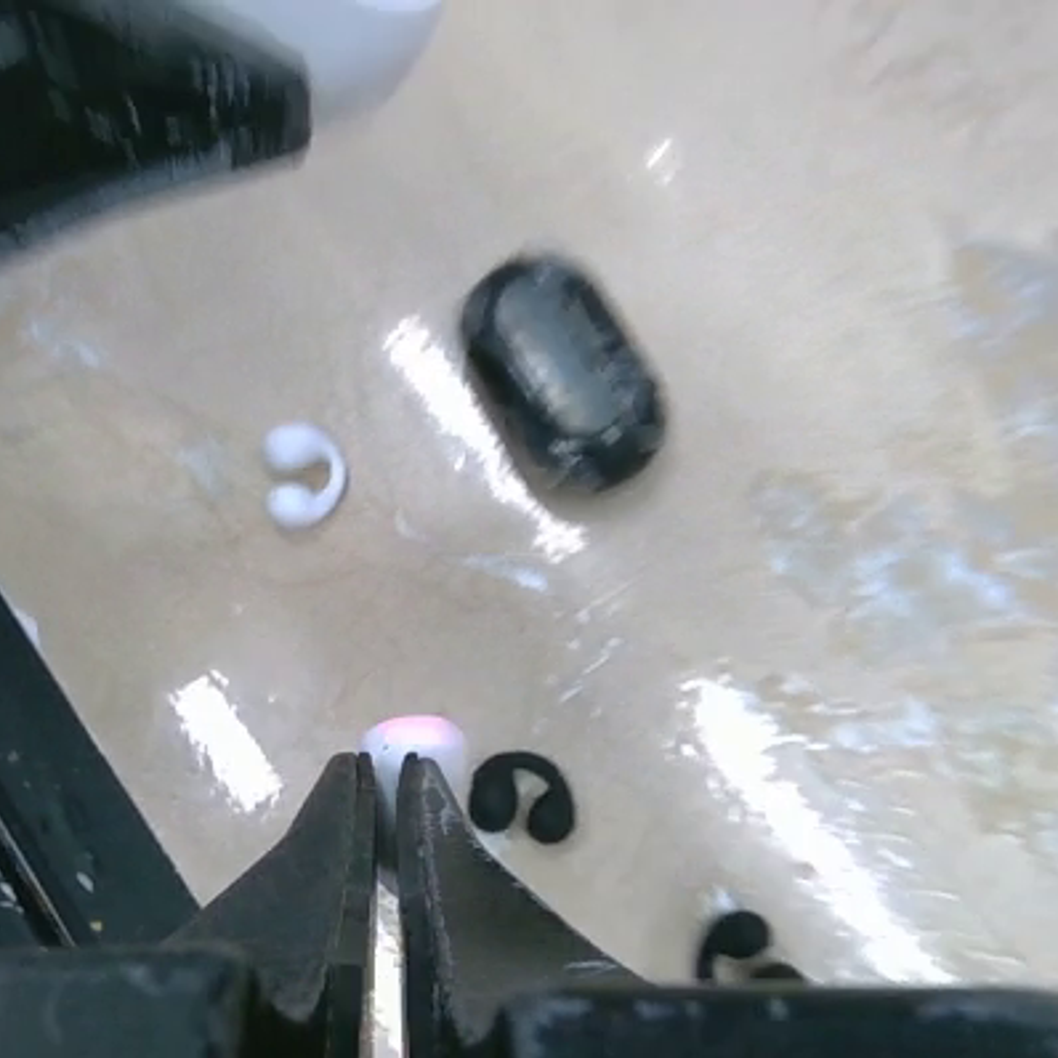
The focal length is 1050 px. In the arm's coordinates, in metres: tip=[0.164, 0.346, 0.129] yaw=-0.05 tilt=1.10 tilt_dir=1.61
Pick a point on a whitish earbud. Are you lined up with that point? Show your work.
Whitish earbud: at (299, 445)
Going straight down, the gripper lands at: (474, 826)
Error right in the image ≈ -0.046 m
Error up in the image ≈ 0.104 m
Image right, in the arm's axes = (cos(yaw), sin(yaw)) = (cos(-0.05), sin(-0.05)) = (0.999, -0.050)
Image up, in the arm's axes = (-sin(yaw), cos(yaw)) = (0.050, 0.999)
Move = error right · image right + error up · image up = -0.046 · (0.999, -0.050) + 0.104 · (0.050, 0.999) = (-0.041, 0.106) m
Goal = tip + move = (0.164, 0.346) + (-0.041, 0.106) = (0.123, 0.452) m
Length of the move = √((-0.041)² + 0.106²) = 0.114 m
Lined up (within 0.02 m)? 0.114 ≥ 0.02, so no
